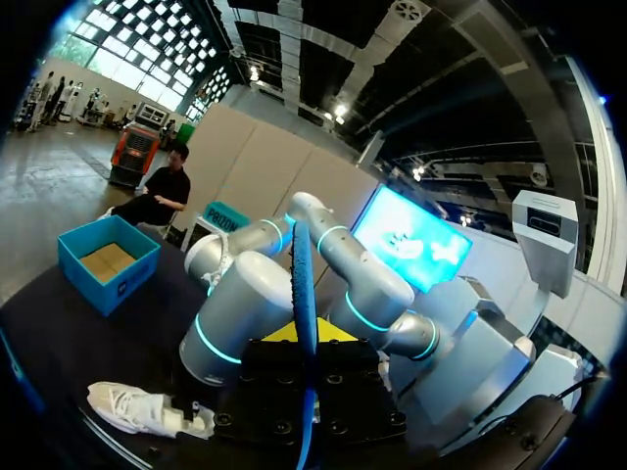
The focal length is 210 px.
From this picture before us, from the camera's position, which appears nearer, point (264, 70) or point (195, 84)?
point (195, 84)

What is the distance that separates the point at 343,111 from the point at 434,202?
169.70 inches

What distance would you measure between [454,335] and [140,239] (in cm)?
112.6

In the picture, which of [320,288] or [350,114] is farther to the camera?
[350,114]

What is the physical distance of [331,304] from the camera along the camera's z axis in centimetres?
238.7

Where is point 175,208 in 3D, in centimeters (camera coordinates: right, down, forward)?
(-137.8, -32.3, 175.6)

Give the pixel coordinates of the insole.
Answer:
(305, 293)

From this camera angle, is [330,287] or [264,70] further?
[264,70]

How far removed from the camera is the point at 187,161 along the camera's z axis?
212.5cm

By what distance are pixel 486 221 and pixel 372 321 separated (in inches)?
276.21

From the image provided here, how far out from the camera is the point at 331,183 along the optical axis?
2.132m

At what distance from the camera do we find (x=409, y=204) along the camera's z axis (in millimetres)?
1742

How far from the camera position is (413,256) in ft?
5.641

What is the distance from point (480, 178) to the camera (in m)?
3.989

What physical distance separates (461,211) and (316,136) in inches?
217.20

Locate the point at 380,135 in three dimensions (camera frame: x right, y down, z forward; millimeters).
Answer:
(2037, -3099, 5357)

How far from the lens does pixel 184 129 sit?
12.759 feet

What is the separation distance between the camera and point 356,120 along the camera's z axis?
5.747 m
